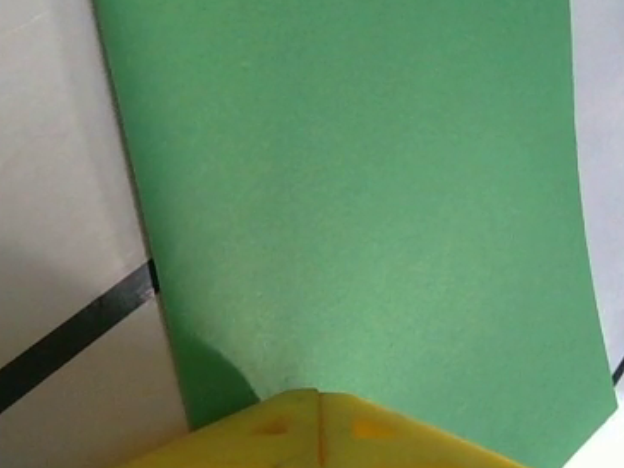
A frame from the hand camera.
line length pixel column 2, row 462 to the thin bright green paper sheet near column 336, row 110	2.3 inches
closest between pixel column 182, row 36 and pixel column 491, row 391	Pixel column 182, row 36
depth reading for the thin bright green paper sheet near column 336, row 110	3.7 inches
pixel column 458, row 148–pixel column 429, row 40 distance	0.8 inches
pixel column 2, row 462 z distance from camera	2.7 inches
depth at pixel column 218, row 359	3.4 inches
